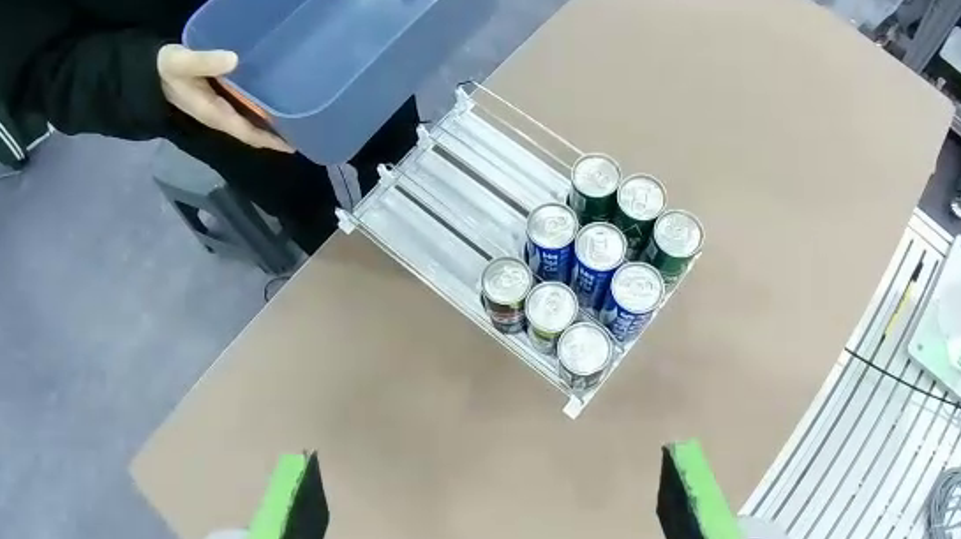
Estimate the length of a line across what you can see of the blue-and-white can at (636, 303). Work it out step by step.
True span: about 5.0 cm
Edge pixels: (607, 294), (656, 310)
Apparent span = sqrt((656 - 607)^2 + (310 - 294)^2) = 52 px
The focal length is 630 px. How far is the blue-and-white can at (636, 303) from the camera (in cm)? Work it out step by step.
Distance = focal length * true span / apparent span = 630 * 5.0 / 52 = 60.6 cm
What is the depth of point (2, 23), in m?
0.47
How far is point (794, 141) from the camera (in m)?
0.80
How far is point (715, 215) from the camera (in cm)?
77.1
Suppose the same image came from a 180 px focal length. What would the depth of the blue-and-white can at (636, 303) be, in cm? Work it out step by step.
Distance = focal length * true span / apparent span = 180 * 5.0 / 52 = 17.3 cm
